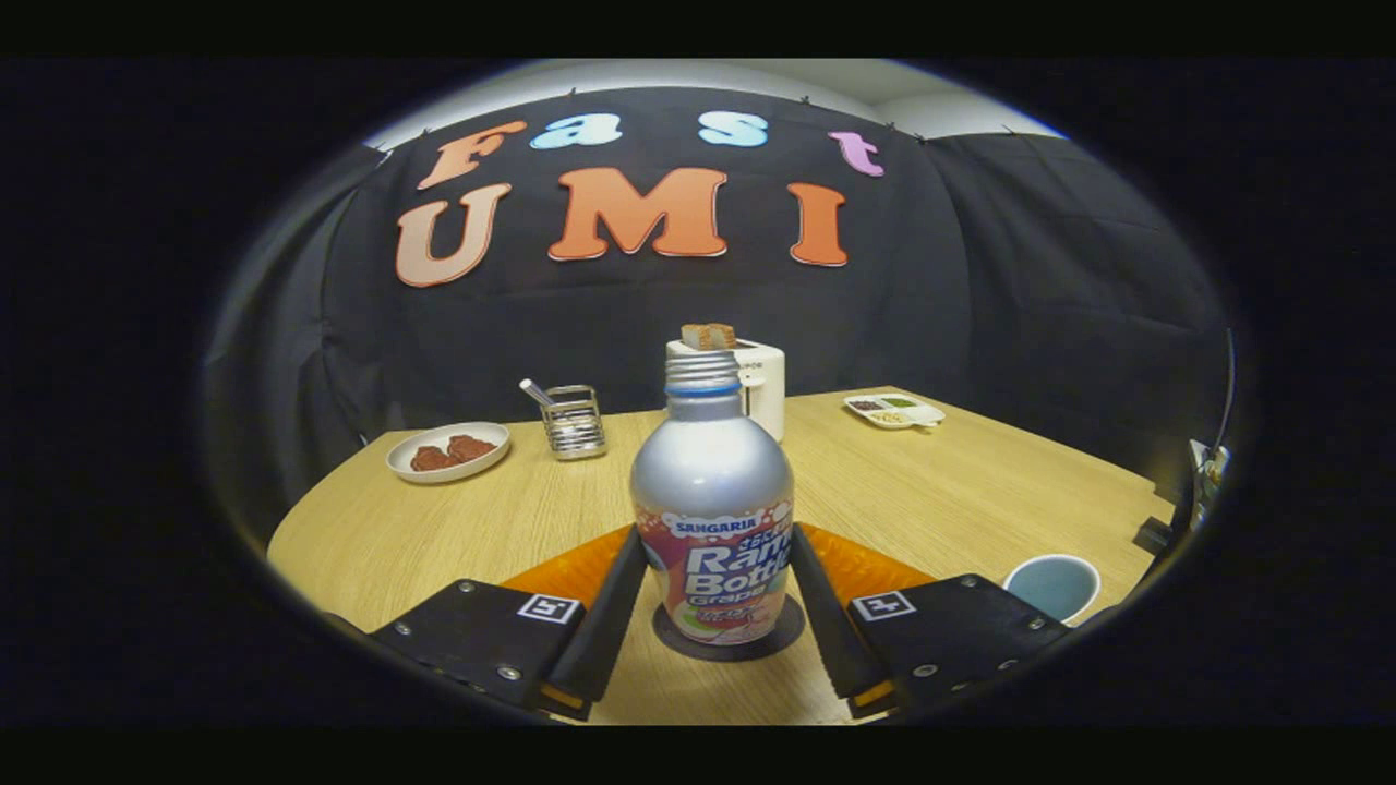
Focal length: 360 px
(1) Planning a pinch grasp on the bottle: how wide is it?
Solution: Around 2.2 inches.
